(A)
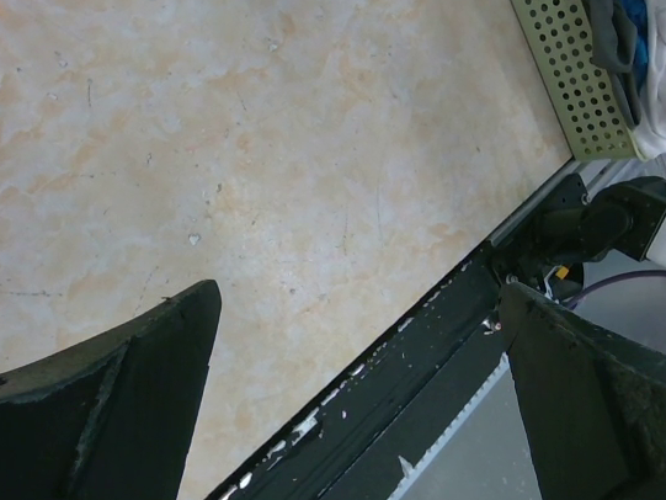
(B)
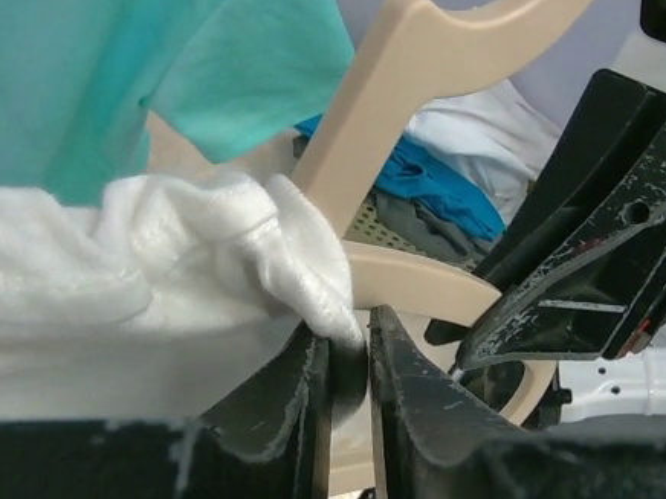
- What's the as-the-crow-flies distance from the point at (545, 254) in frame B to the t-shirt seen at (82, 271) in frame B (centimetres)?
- Just about 15.9 centimeters.
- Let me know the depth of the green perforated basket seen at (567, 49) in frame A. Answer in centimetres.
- The depth is 51.6 centimeters.
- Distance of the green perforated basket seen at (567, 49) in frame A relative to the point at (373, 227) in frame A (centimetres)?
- About 31.3 centimeters apart.
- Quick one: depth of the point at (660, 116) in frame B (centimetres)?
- About 21.4 centimeters from the camera.
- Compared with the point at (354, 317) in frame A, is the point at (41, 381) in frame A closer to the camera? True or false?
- True.
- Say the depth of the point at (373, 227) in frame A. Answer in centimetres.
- It's about 44.2 centimeters away.
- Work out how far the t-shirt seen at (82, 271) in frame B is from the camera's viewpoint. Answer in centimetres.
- 11.6 centimeters from the camera.
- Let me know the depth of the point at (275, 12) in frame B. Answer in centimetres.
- Depth: 33.9 centimeters.
